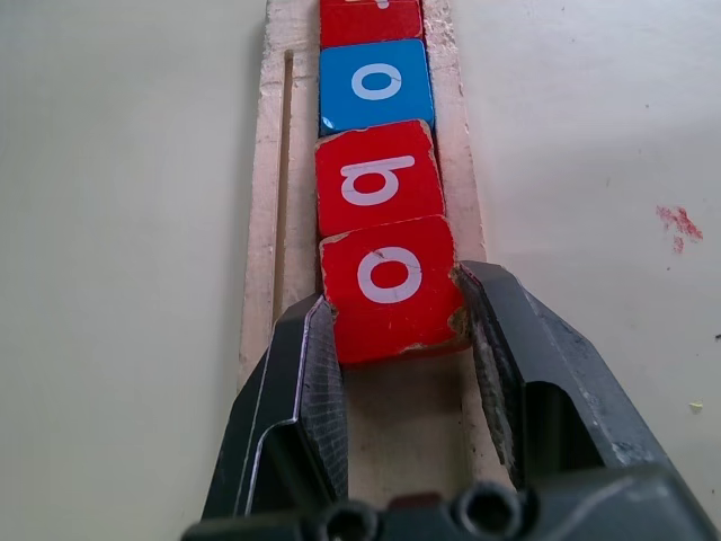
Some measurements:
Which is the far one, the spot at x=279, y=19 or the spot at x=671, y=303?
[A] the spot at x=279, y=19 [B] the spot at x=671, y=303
[A]
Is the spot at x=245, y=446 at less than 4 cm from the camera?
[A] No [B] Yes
[A]
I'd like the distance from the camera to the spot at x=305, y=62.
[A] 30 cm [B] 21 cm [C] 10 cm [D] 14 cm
[D]
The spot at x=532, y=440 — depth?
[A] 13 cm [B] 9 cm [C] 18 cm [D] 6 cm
[D]
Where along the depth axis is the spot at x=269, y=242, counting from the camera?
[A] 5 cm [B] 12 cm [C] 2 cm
[B]
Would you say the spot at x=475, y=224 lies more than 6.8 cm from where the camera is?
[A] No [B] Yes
[B]
